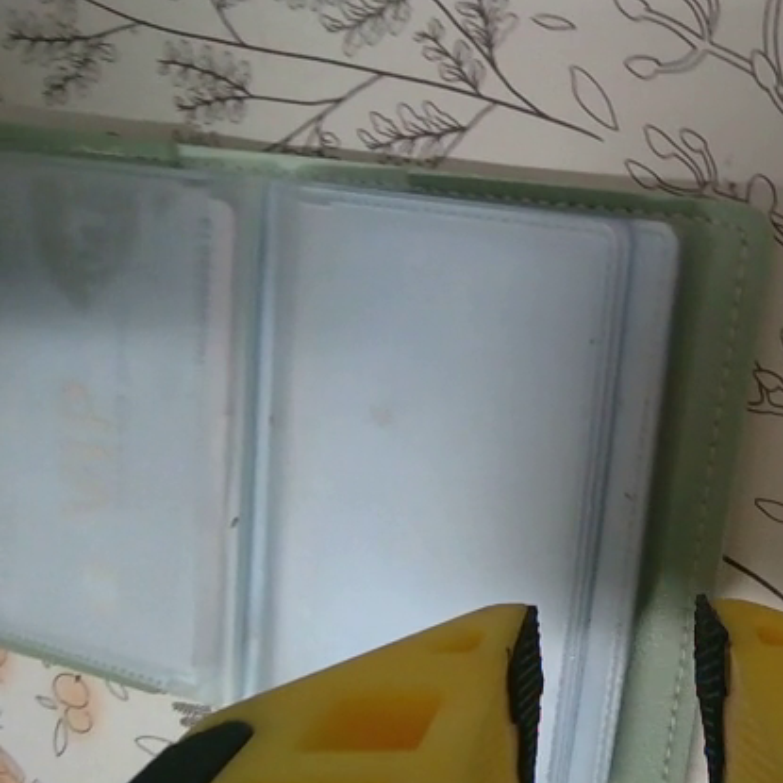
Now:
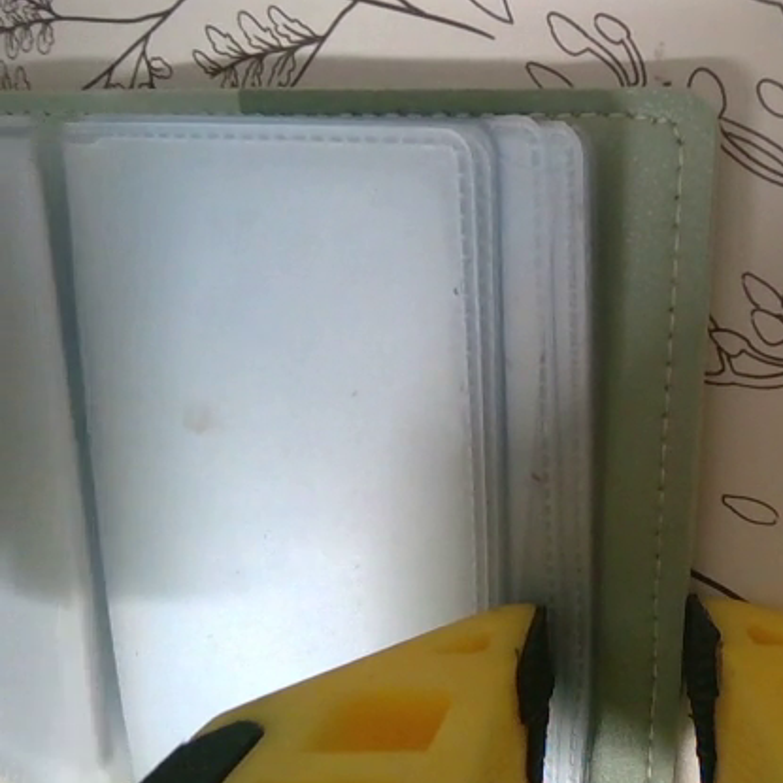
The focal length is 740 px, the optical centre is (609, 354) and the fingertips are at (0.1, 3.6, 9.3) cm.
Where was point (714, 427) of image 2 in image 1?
[751, 446]
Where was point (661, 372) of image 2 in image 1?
[713, 411]
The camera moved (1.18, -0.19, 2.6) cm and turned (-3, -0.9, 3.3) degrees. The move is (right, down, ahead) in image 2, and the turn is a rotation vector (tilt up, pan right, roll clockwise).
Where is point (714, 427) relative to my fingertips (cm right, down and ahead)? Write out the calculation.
Match in image 1: (751, 446)
Lens distortion: small
With the camera's turn undone = (751, 446) rotated by (3, 0.9, -3.3) degrees = (766, 398)
Shift in x = 766 − 714 = 52 px
Pixels from centre = 766 − 609 = 157 px
Depth = (focal length × move right − pixels from centre × move ahead) / shift = (740 × 1.18 − 157 × 2.6) / 52 = (873.2 − 408.2) / 52 = 465 / 52 = 8.9 cm
Right of the camera = (x − centre x) × depth / focal length = (714 − 609) × 8.9 / 740 = 1.3 cm
Down from the camera = (y − centre y) × depth / focal length = (427 − 354) × 8.9 / 740 = 0.9 cm
Offset = (right, down, depth) − fingertips = (1.3, 0.9, 8.9) − (0.1, 3.6, 9.3) = (1.2, -2.7, -0.4) cm
Between the fingers? no
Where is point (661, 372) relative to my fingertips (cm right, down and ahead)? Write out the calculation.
Match in image 1: (713, 411)
Lens distortion: small
With the camera's turn undone = (713, 411) rotated by (3, 0.9, -3.3) degrees = (727, 366)
Shift in x = 727 − 661 = 66 px
Pixels from centre = 727 − 609 = 118 px
Depth = (focal length × move right − pixels from centre × move ahead) / shift = (740 × 1.18 − 118 × 2.6) / 66 = (873.2 − 306.8) / 66 = 566.4 / 66 = 8.6 cm
Right of the camera = (x − centre x) × depth / focal length = (661 − 609) × 8.6 / 740 = 0.6 cm
Down from the camera = (y − centre y) × depth / focal length = (372 − 354) × 8.6 / 740 = 0.2 cm
Offset = (right, down, depth) − fingertips = (0.6, 0.2, 8.6) − (0.1, 3.6, 9.3) = (0.5, -3.4, -0.7) cm
Between the fingers? no
